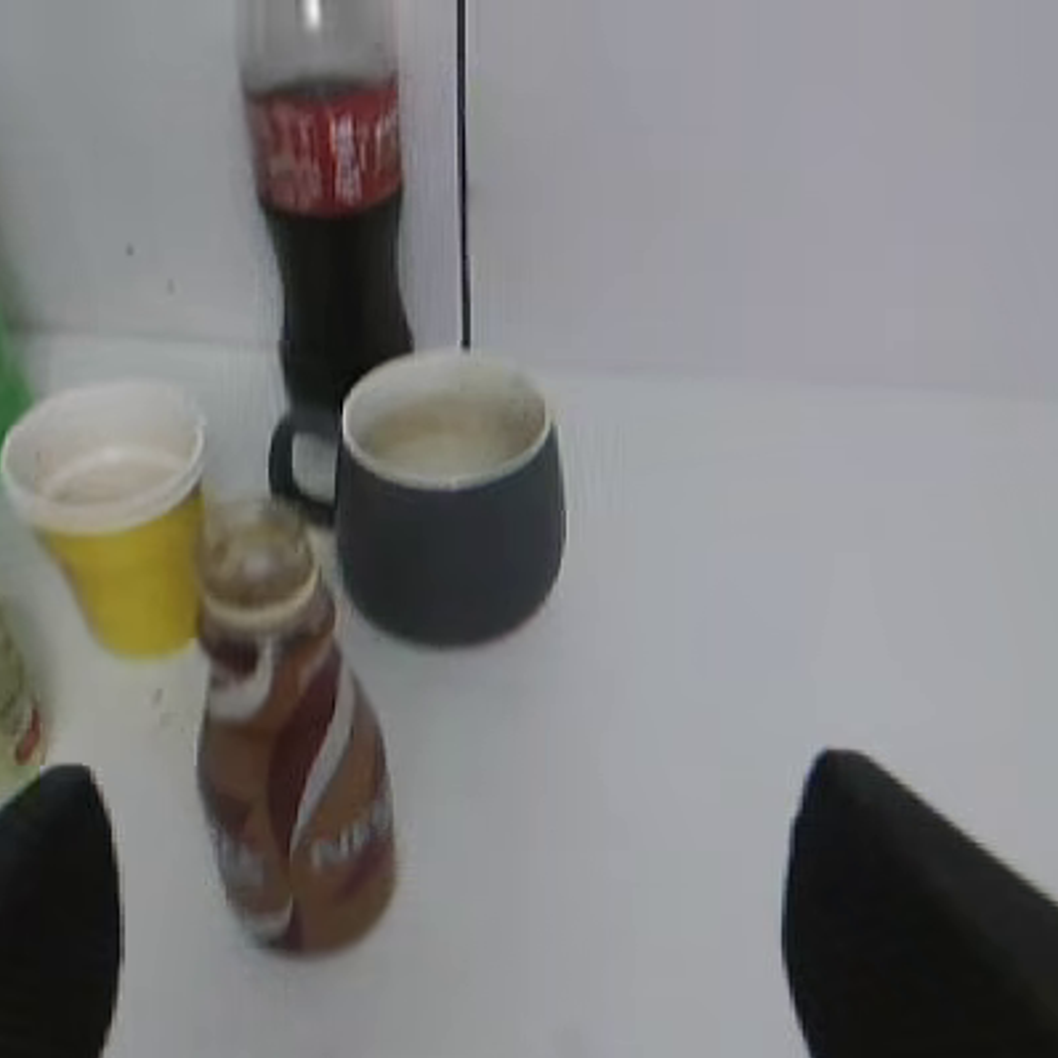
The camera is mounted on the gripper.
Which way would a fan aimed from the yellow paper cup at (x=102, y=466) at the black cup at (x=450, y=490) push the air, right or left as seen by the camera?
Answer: right
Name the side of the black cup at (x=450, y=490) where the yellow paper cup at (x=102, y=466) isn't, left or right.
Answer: right
